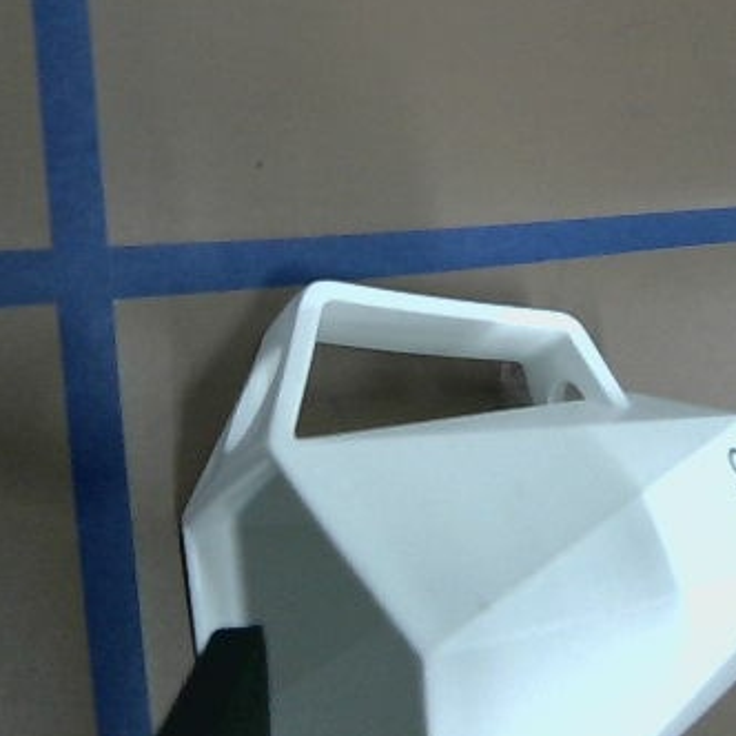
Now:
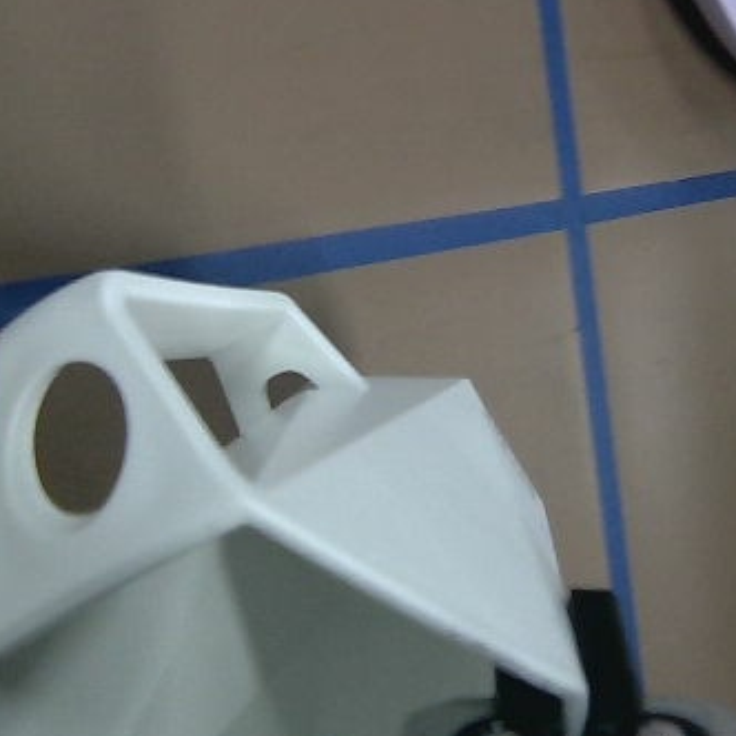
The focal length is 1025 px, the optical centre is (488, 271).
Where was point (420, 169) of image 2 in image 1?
[727, 157]
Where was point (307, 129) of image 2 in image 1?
[635, 109]
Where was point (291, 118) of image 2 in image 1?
[622, 96]
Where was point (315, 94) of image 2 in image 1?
[644, 74]
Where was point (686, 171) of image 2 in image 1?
out of view
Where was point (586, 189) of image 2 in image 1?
out of view
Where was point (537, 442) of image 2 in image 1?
out of view
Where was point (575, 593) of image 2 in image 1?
on the gripper
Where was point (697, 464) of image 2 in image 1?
out of view
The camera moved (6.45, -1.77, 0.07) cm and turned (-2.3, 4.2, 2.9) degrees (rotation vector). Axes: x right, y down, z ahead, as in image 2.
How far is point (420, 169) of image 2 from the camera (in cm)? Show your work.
In image 1: (727, 157)
Lens distortion: small
With the camera's turn undone = (727, 157) rotated by (2.3, -4.2, -2.9) degrees = (643, 107)
Parallax in x = 643 - 420 = 223 px
Pixels from centre = 643 - 488 = 155 px
Depth = (focal length · move right - pixels from centre · move ahead) / parallax = (1025 · 6.45 - 155 · 0.07) / 223 = (6611.25 - 10.85) / 223 = 6600.4 / 223 = 29.6 cm
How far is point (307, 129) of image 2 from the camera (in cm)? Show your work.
In image 1: (635, 109)
Lens distortion: small
With the camera's turn undone = (635, 109) rotated by (2.3, -4.2, -2.9) degrees = (550, 63)
Parallax in x = 550 - 307 = 243 px
Pixels from centre = 550 - 488 = 62 px
Depth = (focal length · move right - pixels from centre · move ahead) / parallax = (1025 · 6.45 - 62 · 0.07) / 243 = (6611.25 - 4.34) / 243 = 6606.91 / 243 = 27.2 cm
